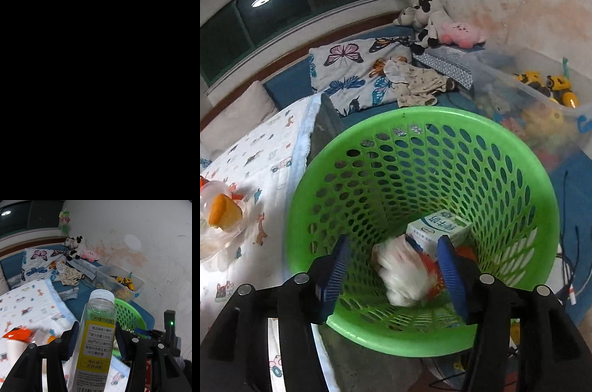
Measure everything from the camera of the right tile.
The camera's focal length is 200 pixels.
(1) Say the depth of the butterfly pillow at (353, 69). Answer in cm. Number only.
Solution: 91.4
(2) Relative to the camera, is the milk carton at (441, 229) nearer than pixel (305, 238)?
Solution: no
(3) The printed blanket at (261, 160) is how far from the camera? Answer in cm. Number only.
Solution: 32.8
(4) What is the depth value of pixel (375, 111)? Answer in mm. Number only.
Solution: 907
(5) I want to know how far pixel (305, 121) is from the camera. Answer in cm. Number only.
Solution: 36.6
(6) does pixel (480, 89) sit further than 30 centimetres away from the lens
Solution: yes
